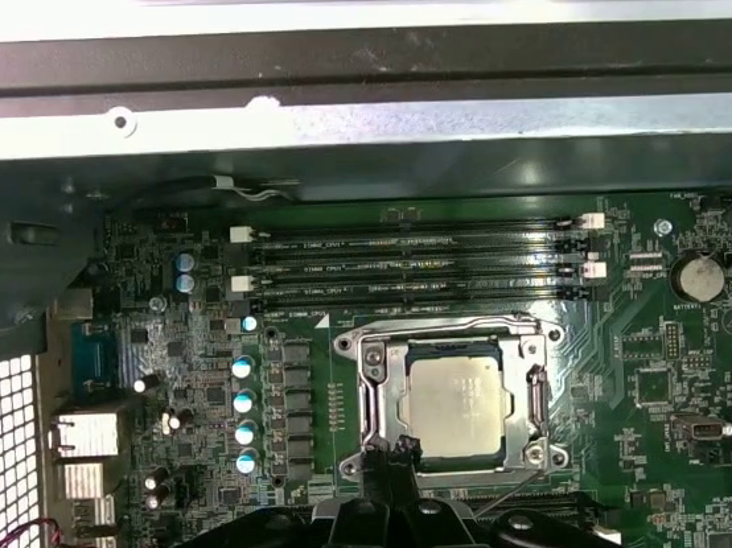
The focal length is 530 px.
[INFO] range to the cpu at (456, 399): 0.23 meters
[INFO] range to the spot at pixel (475, 56): 0.08 meters
[INFO] range to the spot at pixel (128, 77): 0.08 meters
[INFO] range to the spot at pixel (584, 326): 0.24 meters
